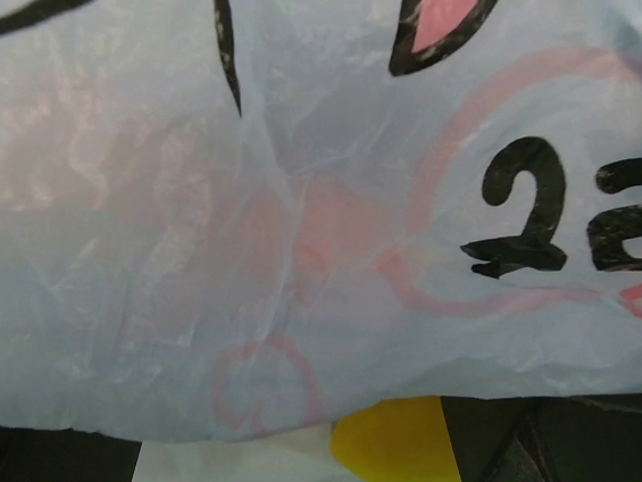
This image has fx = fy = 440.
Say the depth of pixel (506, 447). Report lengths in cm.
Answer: 8.8 cm
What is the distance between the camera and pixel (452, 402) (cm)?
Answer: 12.1 cm
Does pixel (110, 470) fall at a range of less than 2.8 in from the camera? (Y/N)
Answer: N
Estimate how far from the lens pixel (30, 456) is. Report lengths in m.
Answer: 0.077 m
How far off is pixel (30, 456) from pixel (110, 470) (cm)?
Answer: 3.4 cm
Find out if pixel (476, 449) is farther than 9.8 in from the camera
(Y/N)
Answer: N
